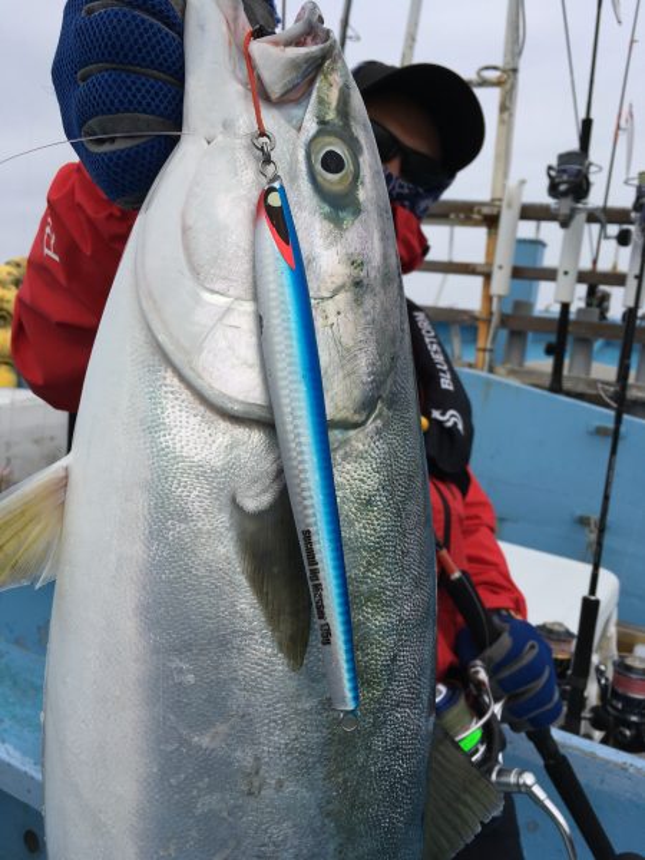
- measured depth of point (402, 668): 87.9 centimeters
- the blue glove at pixel (518, 672) z-depth: 123.5 centimeters
- estimated depth of point (314, 730): 83.9 centimeters
- distance between point (402, 668) and the blue glove at pixel (518, 672): 39.4 centimeters
- point (423, 182) z-depth: 127.0 centimeters
